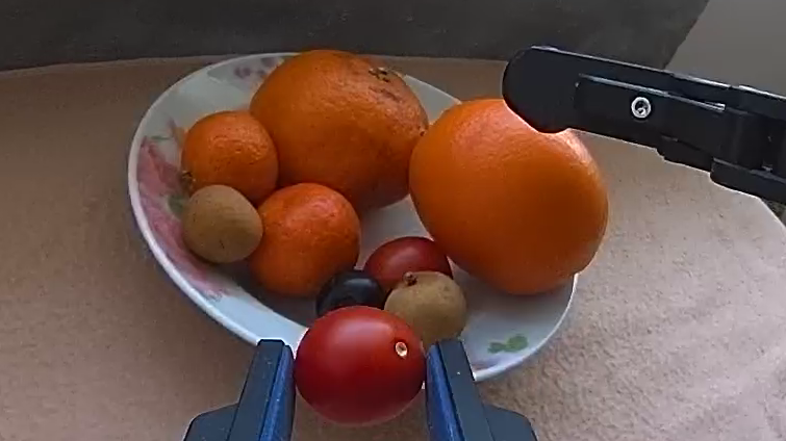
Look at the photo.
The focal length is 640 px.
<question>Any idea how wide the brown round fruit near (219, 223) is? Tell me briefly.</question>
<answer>I'd say 26 millimeters.</answer>
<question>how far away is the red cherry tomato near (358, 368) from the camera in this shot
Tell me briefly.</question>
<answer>The red cherry tomato near (358, 368) sits about 117 millimeters away.</answer>
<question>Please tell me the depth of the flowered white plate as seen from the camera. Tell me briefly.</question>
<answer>The flowered white plate sits about 219 millimeters away.</answer>
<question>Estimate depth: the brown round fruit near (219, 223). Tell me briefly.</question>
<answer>Around 196 millimeters.</answer>
